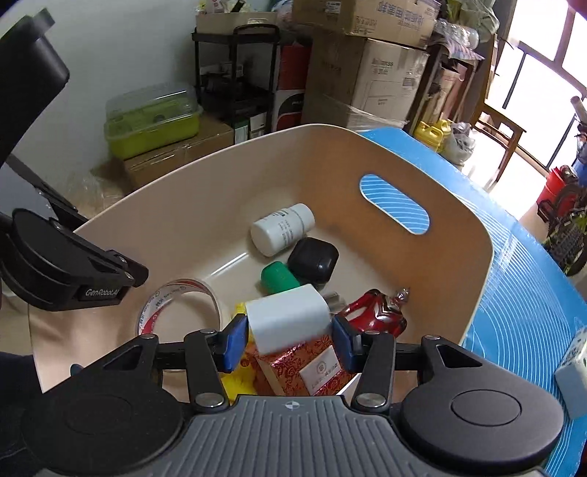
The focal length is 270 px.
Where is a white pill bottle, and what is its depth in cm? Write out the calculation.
Pixel: (282, 227)
Edges: (254, 244), (310, 211)
Apparent size = √((310 - 254)² + (244 - 211)²) = 65 px
Physical size ≈ 6.9 cm
Distance = focal length · physical size / apparent size = 270 · 6.9 / 65 = 28.7 cm
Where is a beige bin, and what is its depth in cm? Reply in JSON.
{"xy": [186, 224], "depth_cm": 21.3}
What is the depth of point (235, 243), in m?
0.277
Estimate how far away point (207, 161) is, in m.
0.189
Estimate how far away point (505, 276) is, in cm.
31.8
